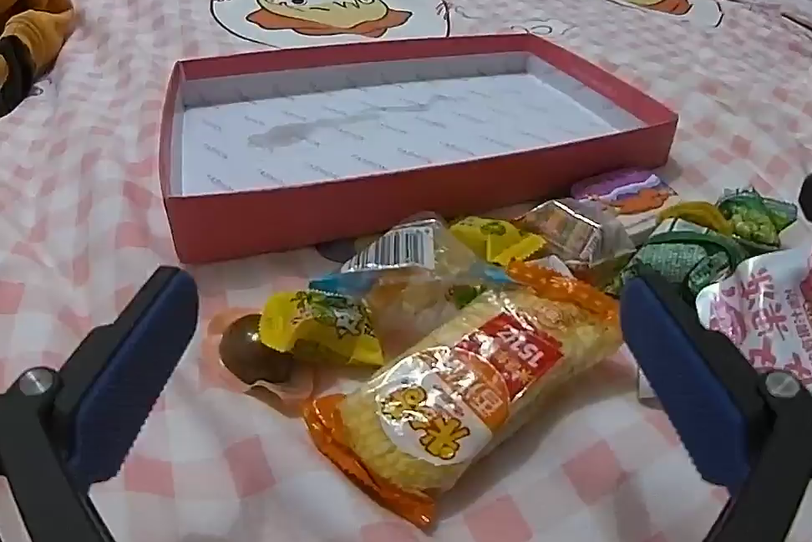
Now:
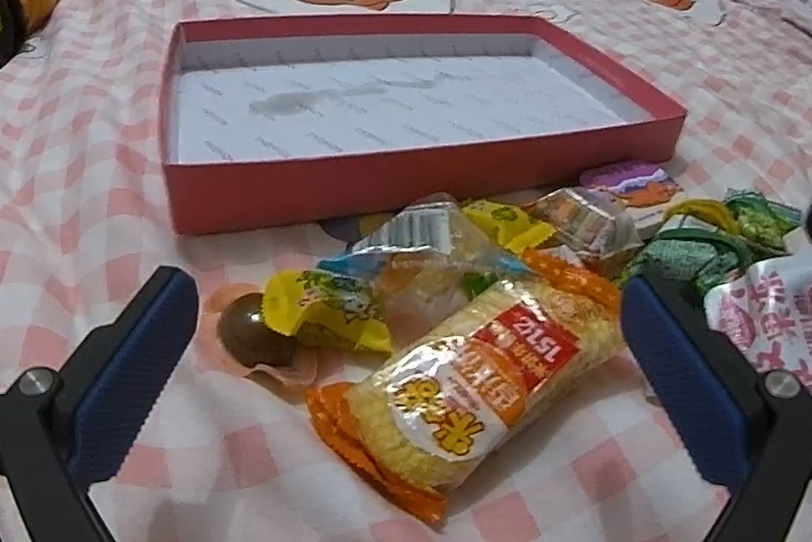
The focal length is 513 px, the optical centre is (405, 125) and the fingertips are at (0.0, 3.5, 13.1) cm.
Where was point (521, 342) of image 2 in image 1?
[505, 349]
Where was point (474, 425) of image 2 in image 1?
[460, 430]
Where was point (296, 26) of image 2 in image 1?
[294, 58]
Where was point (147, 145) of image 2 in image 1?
[152, 181]
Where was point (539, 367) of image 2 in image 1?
[522, 373]
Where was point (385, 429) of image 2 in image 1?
[373, 436]
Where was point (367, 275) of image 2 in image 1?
[357, 292]
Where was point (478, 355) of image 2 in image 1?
[462, 364]
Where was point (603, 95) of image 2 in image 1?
[597, 106]
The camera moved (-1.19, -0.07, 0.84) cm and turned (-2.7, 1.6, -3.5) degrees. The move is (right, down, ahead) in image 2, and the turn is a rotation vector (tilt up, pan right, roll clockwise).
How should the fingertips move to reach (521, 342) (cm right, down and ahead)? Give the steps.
Same point in image 1: (505, 349)
Lens distortion: too large to triangulate
Depth by eye ≈ 13.7 cm
Right of the camera ≈ 3.4 cm
Down from the camera ≈ 6.3 cm
Offset = (right, down, depth) − fingertips = (3.4, 6.3, 13.7) − (0.0, 3.5, 13.1) = (3.4, 2.8, 0.6) cm
Between the fingers? no
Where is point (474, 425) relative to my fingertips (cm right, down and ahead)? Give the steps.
Same point in image 1: (460, 430)
Lens distortion: too large to triangulate
Depth by eye ≈ 11.9 cm
Right of the camera ≈ 1.8 cm
Down from the camera ≈ 8.0 cm
Offset = (right, down, depth) − fingertips = (1.8, 8.0, 11.9) − (0.0, 3.5, 13.1) = (1.8, 4.5, -1.2) cm
Between the fingers? no
